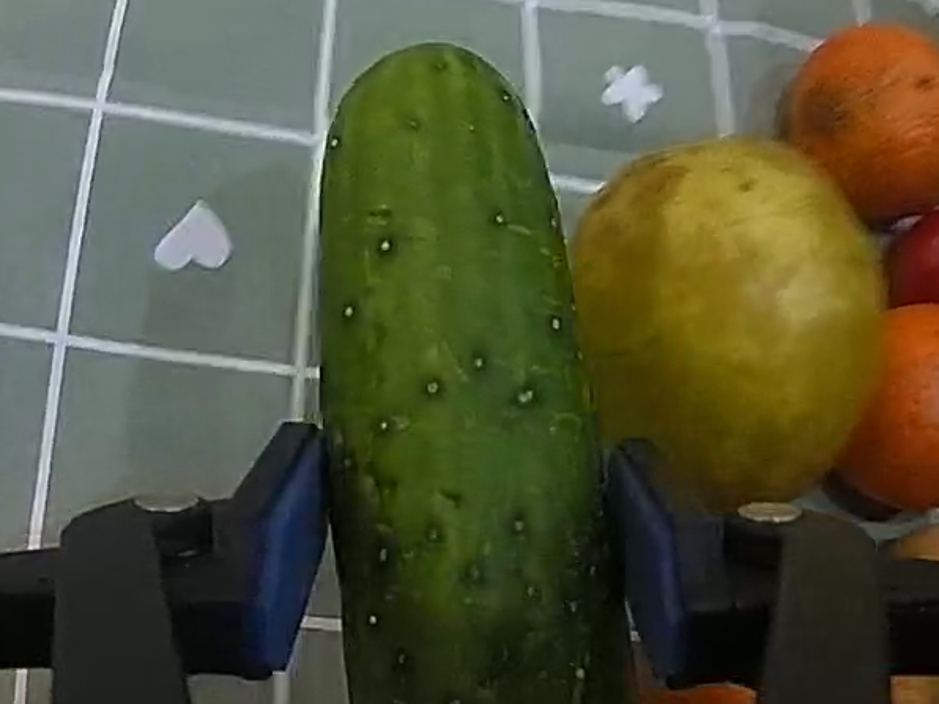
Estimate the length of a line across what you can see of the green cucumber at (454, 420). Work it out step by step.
Physical span ≈ 3.4 cm
Edges: (321, 437), (592, 404)
Span in the image = √((592 − 321)² + (437 − 404)²) = 273 px
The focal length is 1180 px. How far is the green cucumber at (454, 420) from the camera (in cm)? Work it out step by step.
Depth = focal length × physical span / span in the image = 1180 × 3.4 / 273 = 14.7 cm
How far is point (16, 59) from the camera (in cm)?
24.4
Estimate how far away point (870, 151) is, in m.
0.254
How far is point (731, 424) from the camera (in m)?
0.190
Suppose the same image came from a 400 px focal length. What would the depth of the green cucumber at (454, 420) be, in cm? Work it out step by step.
Depth = focal length × physical span / span in the image = 400 × 3.4 / 273 = 5.0 cm
